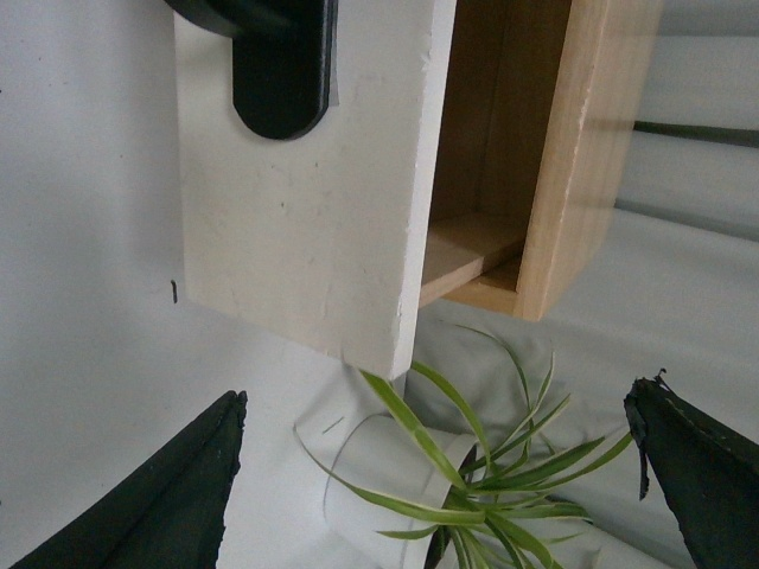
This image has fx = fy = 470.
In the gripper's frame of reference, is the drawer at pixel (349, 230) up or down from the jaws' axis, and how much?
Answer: up 27 mm
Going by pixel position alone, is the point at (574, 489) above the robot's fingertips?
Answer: no
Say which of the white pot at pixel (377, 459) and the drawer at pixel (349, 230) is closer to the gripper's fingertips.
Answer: the drawer
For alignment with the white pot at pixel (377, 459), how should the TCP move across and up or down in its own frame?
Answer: left 11 mm, down 327 mm
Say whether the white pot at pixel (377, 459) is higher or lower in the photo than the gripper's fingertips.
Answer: lower
